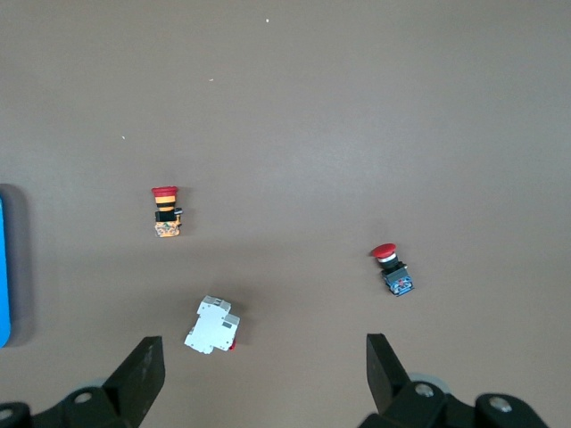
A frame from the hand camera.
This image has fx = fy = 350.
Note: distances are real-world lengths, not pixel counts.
point (116, 28) to point (216, 378) dist - 59 cm
Distance (point (407, 261), point (378, 176)) - 15 cm
3D dist point (291, 131) to point (349, 198) - 14 cm
viewer distance to point (216, 378) - 57 cm
lens-to-point (349, 198) distance - 56 cm
point (407, 261) depth (from camera) - 56 cm
